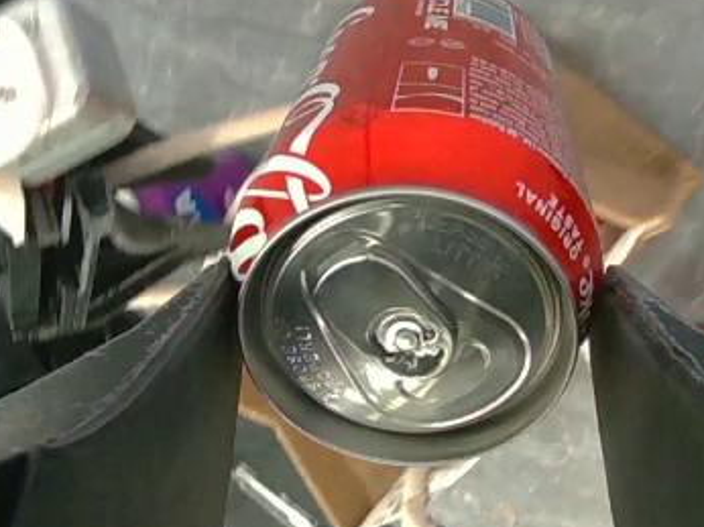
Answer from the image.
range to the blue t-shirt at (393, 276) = blue t-shirt not visible
depth at pixel (216, 94) = 543mm
real distance pixel (222, 432) to the can at (432, 139) = 57mm
dist pixel (33, 214) to pixel (318, 304) = 168mm
